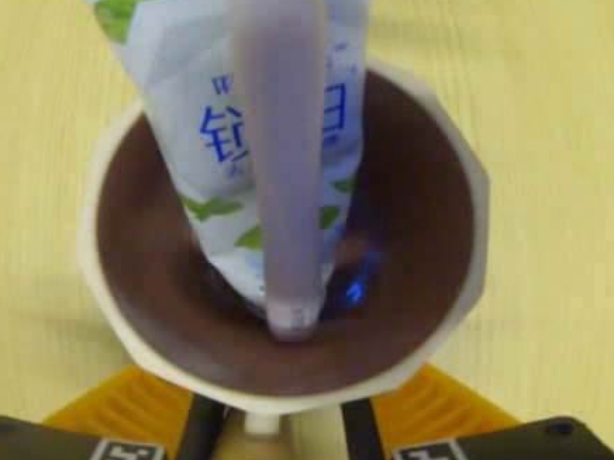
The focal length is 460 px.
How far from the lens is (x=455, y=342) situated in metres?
0.180

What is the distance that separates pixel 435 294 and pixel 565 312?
5.18 inches

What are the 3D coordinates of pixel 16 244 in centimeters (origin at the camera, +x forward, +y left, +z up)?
(16.7, 12.4, -1.3)

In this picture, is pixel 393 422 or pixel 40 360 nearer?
pixel 393 422

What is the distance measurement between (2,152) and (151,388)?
141mm

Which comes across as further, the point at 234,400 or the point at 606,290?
the point at 606,290

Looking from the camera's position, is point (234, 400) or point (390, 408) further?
point (390, 408)

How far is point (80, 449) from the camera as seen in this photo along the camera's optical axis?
0.072 m

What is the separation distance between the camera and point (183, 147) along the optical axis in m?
0.075

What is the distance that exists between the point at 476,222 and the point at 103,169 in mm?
75

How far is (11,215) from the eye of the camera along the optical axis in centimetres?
16.8

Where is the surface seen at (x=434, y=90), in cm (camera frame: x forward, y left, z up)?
(19.0, -5.9, 6.9)

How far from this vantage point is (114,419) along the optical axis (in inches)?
3.65

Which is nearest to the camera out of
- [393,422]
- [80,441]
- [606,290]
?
[80,441]

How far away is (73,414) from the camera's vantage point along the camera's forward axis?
0.091 m

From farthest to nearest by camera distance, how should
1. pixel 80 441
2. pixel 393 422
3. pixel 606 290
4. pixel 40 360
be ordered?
pixel 606 290
pixel 40 360
pixel 393 422
pixel 80 441

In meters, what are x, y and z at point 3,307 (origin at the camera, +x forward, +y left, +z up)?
(0.165, 0.130, -0.046)

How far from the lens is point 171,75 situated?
0.062 m

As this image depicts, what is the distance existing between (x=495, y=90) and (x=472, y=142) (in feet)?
0.111

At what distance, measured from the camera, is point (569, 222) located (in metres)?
0.189

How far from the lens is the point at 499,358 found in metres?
0.181

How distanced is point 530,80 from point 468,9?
53 mm

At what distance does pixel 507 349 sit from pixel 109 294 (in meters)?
0.168
